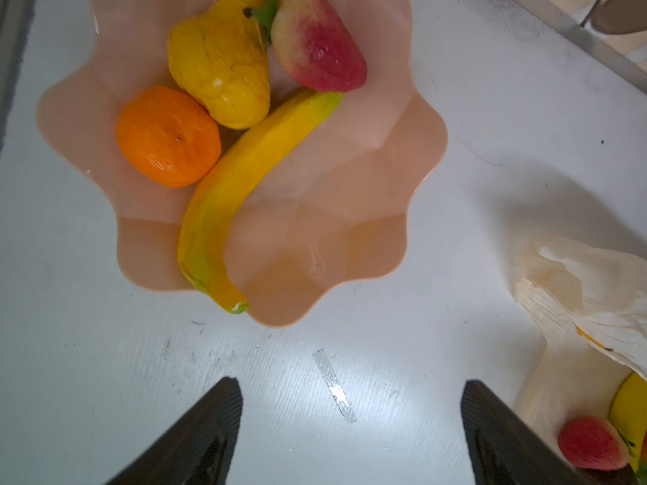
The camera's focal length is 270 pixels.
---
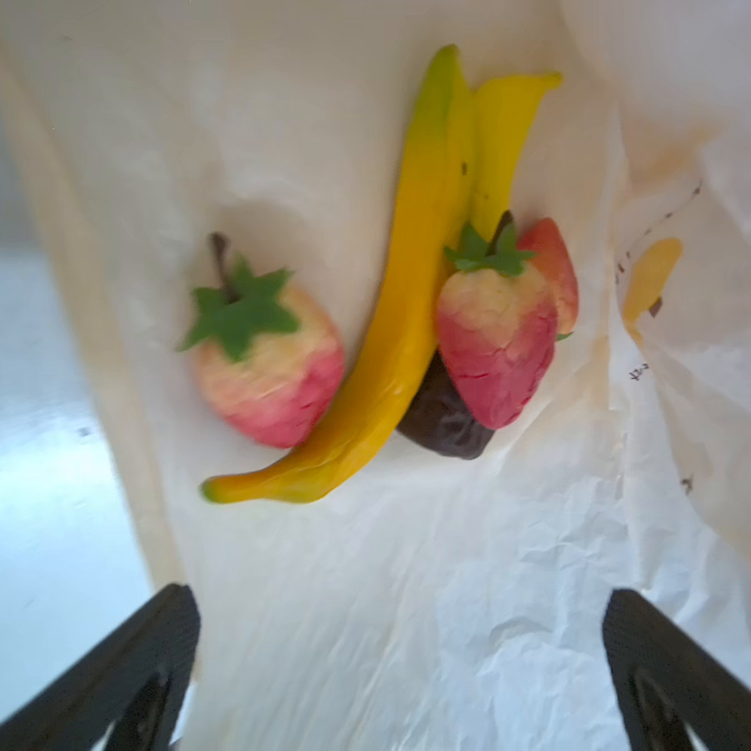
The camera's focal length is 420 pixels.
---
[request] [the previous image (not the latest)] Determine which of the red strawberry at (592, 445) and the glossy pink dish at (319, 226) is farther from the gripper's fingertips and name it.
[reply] red strawberry
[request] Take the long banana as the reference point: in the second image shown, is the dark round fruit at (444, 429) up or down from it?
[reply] down
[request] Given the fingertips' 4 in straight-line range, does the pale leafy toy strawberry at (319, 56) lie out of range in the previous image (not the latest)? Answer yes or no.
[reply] Yes.
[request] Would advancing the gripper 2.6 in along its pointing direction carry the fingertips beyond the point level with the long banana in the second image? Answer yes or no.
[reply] No.
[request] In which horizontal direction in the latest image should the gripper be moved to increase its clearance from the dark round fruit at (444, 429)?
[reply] left
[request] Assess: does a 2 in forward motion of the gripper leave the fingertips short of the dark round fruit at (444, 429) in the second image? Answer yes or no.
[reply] Yes.
